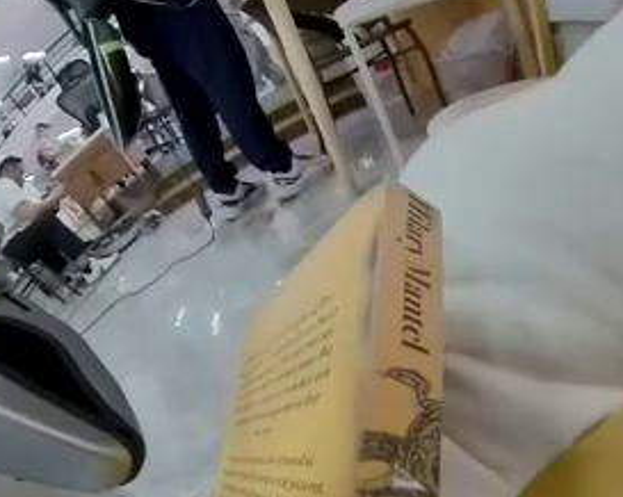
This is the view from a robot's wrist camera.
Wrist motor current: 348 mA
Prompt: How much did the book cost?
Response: I can't tell the book's price from this photo.

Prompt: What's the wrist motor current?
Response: The wrist motor current is 348 mA.

Prompt: distance from camera to the spot at column 615, row 491 (centimeters)? Roughly is fine.
Response: 8

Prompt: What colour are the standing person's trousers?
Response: The standing person's trousers are dark navy blue.

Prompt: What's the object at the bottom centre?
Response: It's a book.

Prompt: How far does the camera sit from the book at column 325, row 434 (centimeters)? Roughly is fine.
Response: 9

